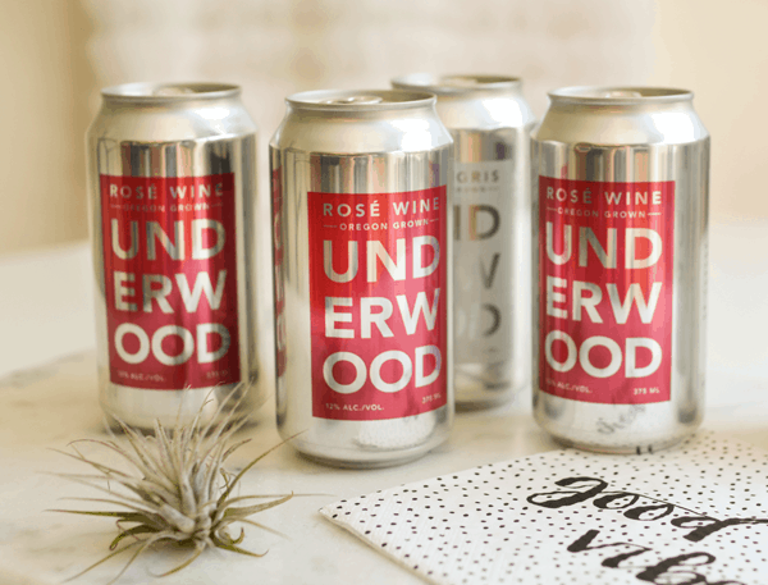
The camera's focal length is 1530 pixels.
Compared to 7.2 cm, is the red wine label near 379,302 wider?
(A) No
(B) Yes
(A)
Determine the length of the pull tab near 355,100.
2.3 cm.
If I'm looking through this camera, how far away is the pull tab near 355,100?
(A) 56.2 cm
(B) 26.3 cm
(A)
What's the overall length of the red wine label near 379,302?
(A) 2.3 cm
(B) 7.9 cm
(C) 4.3 cm
(D) 14.5 cm
(B)
How far do you reckon the red wine label near 379,302 is from the can lid near 360,100?
(A) 17.0 cm
(B) 7.8 cm
(B)
